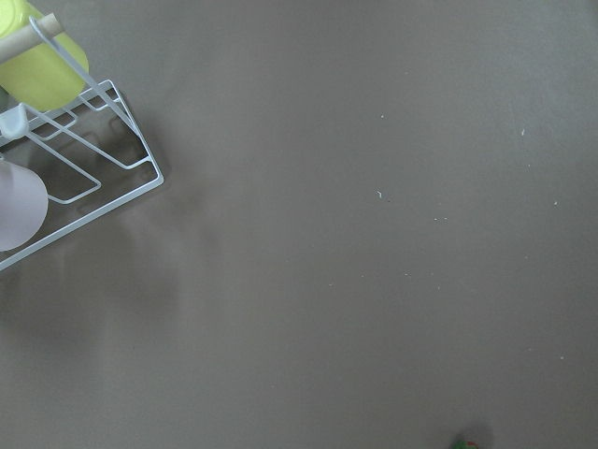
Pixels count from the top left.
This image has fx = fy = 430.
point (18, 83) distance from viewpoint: 35.6cm
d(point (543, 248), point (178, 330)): 36.8cm
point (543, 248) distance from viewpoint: 42.9cm
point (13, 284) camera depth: 44.4cm
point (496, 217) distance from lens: 43.8cm
